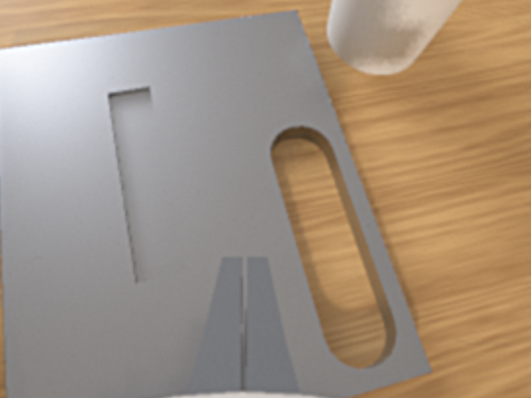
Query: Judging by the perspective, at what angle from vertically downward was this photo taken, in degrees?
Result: About 22 deg.
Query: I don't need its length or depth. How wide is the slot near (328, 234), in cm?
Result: About 2.7 cm.
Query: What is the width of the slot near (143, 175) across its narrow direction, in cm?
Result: About 1.8 cm.
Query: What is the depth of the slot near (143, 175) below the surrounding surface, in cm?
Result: About 0.3 cm.
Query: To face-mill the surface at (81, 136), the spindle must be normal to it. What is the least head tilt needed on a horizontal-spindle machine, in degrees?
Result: About 90 deg.
